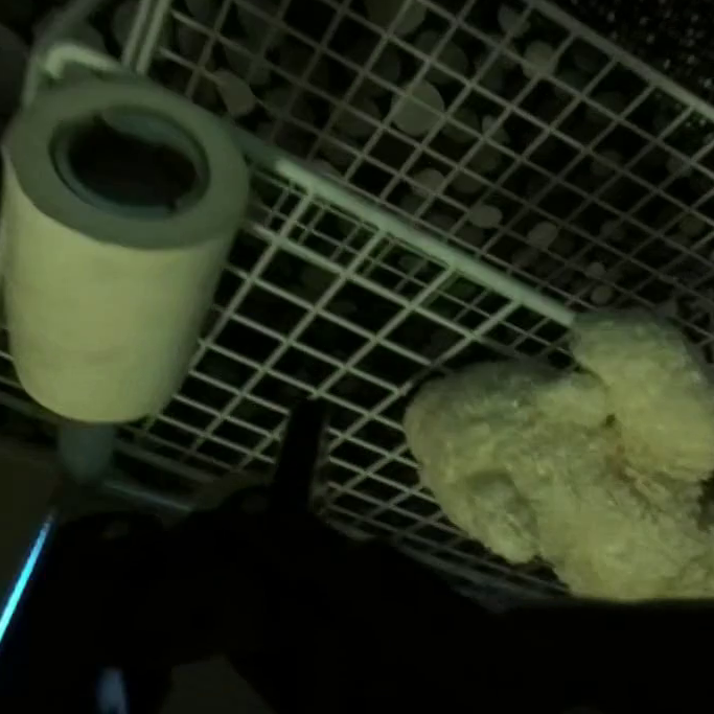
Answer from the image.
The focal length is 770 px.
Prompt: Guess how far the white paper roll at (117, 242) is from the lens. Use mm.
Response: 202 mm

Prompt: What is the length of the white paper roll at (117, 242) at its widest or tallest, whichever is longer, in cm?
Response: 11.5 cm

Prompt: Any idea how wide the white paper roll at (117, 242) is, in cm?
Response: 6.1 cm

